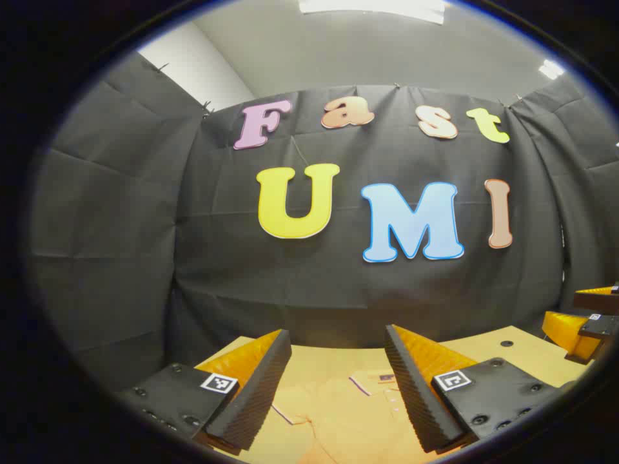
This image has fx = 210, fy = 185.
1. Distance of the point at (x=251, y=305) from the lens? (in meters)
It's about 0.787 m away.
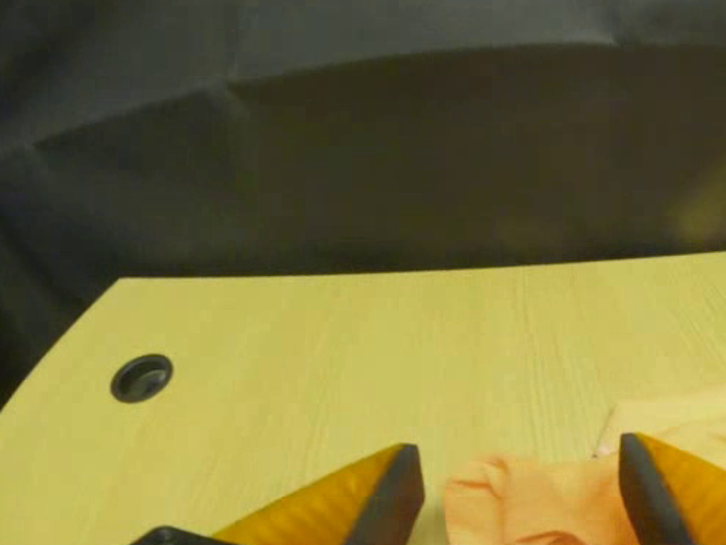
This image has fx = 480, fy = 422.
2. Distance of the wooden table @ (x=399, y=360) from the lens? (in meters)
It's about 0.294 m away.
